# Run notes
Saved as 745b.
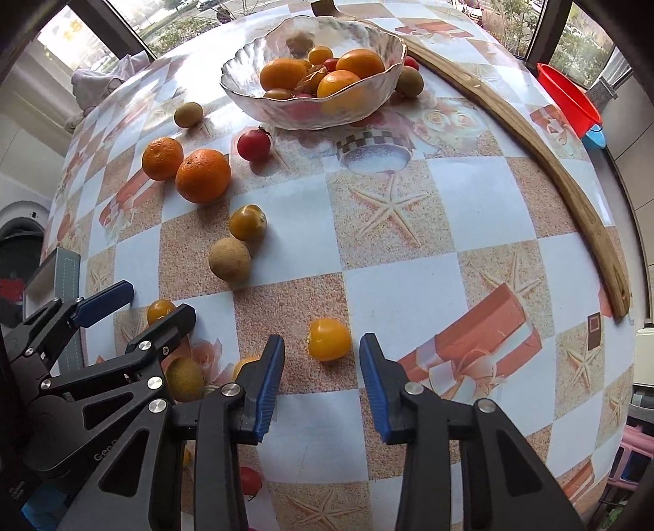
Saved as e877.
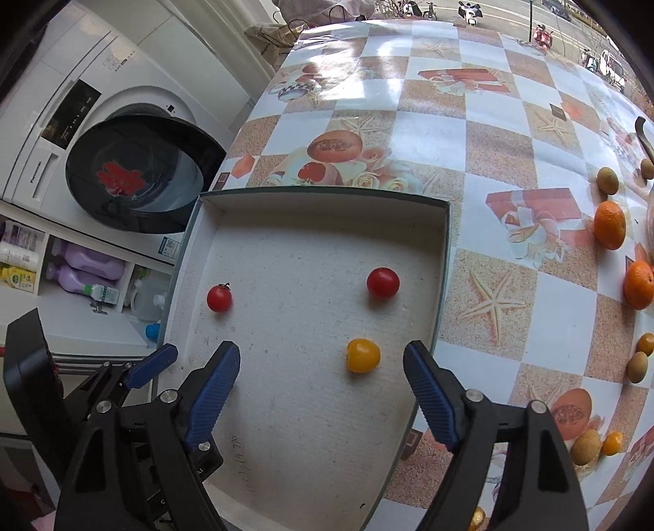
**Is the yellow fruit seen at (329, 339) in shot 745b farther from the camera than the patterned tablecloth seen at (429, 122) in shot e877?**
no

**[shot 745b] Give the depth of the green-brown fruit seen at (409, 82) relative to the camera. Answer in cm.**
about 13.1cm

